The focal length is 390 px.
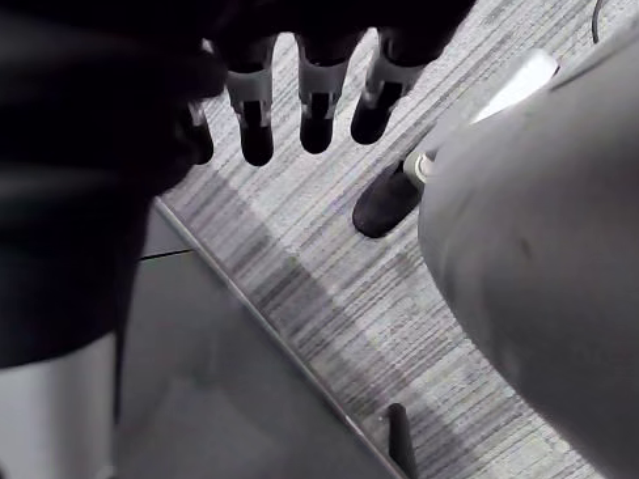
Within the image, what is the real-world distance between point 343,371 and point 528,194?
22.68 inches

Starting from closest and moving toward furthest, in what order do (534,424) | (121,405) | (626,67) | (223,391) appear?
(626,67) < (121,405) < (223,391) < (534,424)

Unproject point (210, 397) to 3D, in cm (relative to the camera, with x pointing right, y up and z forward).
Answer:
(-7.0, -10.2, 25.0)

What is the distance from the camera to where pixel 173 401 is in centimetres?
22.2

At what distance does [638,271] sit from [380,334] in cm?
56.3

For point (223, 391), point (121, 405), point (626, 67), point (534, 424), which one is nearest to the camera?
point (626, 67)

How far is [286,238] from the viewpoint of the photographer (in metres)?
0.636

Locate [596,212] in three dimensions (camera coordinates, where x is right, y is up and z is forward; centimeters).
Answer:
(4.9, 0.5, 7.7)

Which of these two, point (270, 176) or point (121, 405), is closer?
point (121, 405)

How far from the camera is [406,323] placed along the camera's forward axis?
60.7cm

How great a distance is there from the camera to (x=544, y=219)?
0.089m

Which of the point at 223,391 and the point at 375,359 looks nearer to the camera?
the point at 223,391

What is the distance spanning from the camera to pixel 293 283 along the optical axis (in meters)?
0.637

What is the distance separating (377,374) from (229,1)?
624 mm

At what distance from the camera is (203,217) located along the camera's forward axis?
2.139ft

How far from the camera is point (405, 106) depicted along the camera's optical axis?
62.2 cm

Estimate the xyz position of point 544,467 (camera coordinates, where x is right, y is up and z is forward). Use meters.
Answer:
(0.303, -0.312, 0.585)

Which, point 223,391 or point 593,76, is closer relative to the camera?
point 593,76

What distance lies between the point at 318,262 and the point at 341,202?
101 millimetres

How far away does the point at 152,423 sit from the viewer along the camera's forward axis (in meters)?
0.199

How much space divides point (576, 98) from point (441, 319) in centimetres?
54.2

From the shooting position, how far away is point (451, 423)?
0.603 metres

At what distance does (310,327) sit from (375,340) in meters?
0.099
